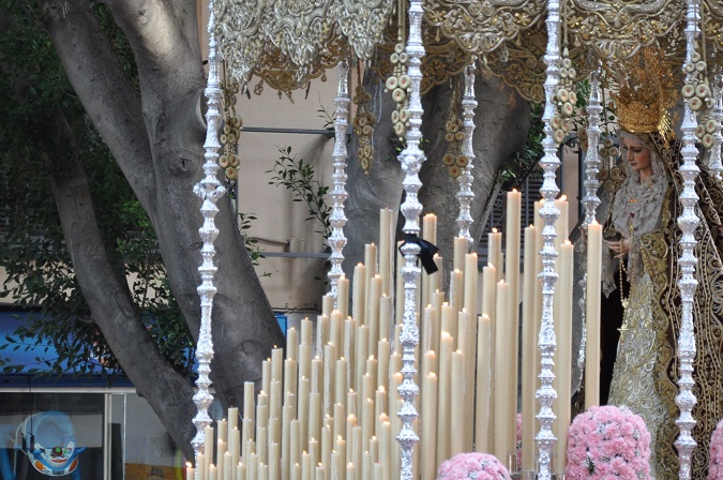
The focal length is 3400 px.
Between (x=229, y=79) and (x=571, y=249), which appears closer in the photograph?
(x=571, y=249)

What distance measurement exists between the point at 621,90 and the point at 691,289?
83.8 inches

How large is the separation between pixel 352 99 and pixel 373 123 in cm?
20

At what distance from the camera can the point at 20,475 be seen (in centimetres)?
2799

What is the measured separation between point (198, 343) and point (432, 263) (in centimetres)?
220

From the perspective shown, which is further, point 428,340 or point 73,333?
point 73,333

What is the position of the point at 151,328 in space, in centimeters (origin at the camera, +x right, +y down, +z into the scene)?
(-121, 51, 1966)

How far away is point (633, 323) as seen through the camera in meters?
15.6

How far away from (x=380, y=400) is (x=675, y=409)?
6.65 ft

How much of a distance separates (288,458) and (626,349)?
1.97 meters

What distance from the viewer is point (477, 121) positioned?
17904mm

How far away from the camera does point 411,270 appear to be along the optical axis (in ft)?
43.0

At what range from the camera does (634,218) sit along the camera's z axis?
15817mm

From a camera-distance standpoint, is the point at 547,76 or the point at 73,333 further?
the point at 73,333

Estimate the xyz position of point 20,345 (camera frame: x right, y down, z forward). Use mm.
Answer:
(-2668, 826, 26618)

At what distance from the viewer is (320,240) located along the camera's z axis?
2869cm

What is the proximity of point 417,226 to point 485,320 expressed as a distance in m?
0.47

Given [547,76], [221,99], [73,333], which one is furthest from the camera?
[73,333]

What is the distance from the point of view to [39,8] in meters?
18.2

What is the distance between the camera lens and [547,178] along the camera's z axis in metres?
13.2

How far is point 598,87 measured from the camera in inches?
656

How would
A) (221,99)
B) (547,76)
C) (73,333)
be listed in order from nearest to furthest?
(547,76)
(221,99)
(73,333)

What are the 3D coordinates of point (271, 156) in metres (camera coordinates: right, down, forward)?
(-0.75, -0.69, 28.25)
